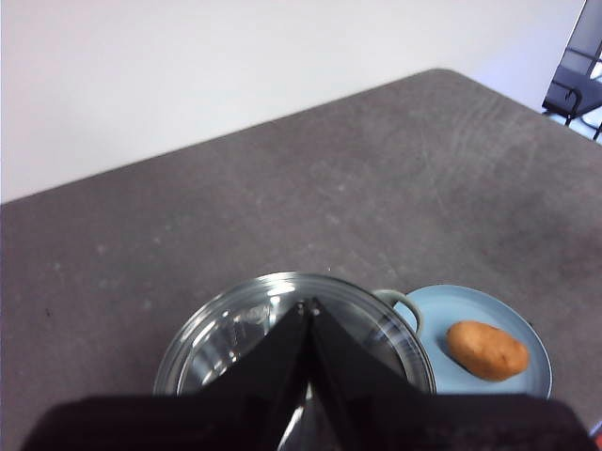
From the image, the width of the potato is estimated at 64 millimeters.
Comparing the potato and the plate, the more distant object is the plate.
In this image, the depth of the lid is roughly 450 millimeters.
